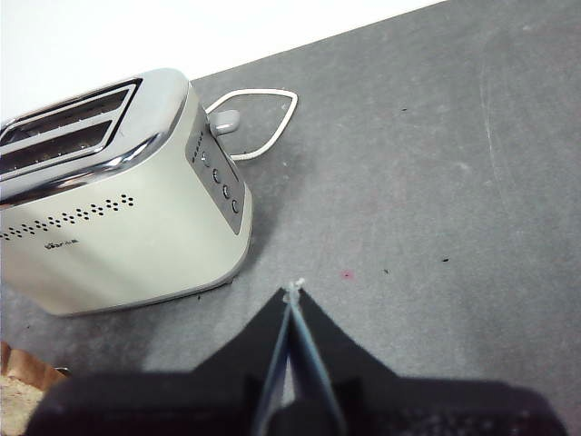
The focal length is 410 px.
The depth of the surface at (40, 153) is 0.354 m.
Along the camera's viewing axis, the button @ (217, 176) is 0.381 m out.
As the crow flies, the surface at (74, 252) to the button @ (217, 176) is 0.138 m.
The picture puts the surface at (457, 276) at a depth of 0.351 m.
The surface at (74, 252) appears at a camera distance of 0.355 m.
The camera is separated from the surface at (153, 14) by 0.724 m.
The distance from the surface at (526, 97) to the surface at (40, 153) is 0.506 m.
